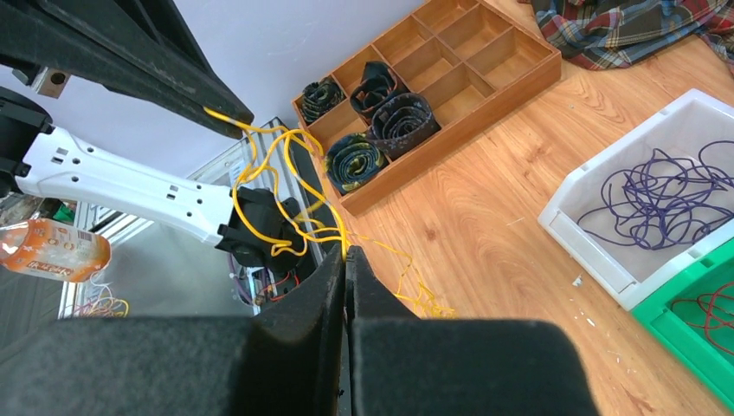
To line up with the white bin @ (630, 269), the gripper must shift right.
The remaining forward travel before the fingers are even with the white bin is 11.0 cm.
